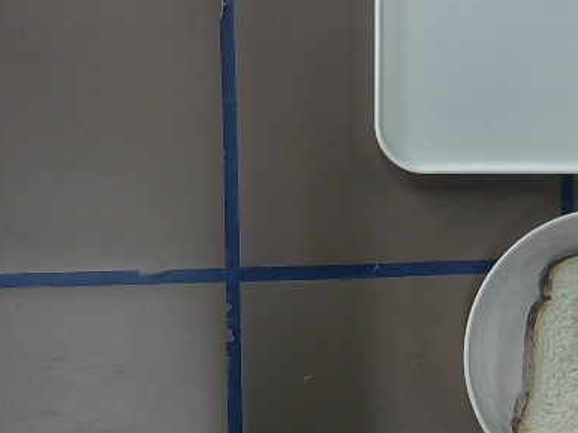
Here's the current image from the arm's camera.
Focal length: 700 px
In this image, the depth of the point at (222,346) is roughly 486 mm.
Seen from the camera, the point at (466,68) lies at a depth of 490 mm.
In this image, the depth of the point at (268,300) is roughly 488 mm.
